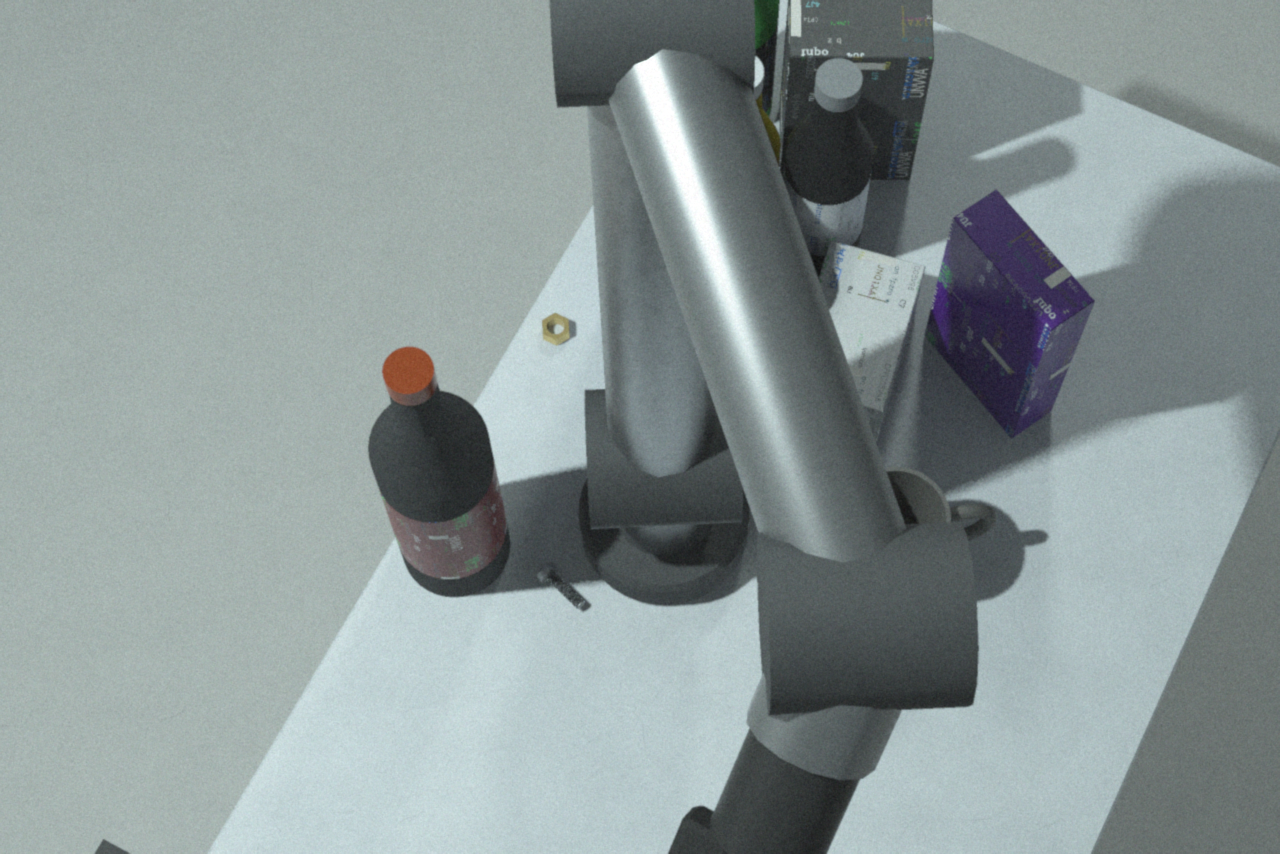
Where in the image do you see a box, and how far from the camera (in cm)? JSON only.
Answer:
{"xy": [882, 60], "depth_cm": 150.6}

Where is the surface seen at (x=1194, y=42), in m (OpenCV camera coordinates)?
(0.667, -0.462, 2.668)

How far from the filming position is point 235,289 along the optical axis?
100.79 inches

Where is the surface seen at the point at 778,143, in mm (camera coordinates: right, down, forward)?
(94, -193, 1510)

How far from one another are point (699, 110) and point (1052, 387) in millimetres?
549

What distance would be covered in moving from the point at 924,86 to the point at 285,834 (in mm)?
669

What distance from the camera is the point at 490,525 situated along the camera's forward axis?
1.456 m

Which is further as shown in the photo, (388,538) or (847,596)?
(388,538)

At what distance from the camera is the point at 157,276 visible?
2.568 metres

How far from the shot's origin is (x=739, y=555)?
1.528 metres

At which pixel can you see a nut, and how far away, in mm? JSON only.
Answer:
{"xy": [552, 321], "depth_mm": 1613}

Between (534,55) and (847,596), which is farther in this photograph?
(534,55)

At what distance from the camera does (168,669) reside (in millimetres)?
2386

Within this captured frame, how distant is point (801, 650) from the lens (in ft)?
3.385

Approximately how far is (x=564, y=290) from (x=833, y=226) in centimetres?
21.0

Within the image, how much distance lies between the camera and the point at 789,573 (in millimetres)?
1039

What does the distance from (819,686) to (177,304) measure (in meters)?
1.655

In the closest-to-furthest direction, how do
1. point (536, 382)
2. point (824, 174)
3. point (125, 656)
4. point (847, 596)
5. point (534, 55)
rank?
point (847, 596) < point (824, 174) < point (536, 382) < point (125, 656) < point (534, 55)

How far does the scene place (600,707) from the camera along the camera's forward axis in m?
1.507
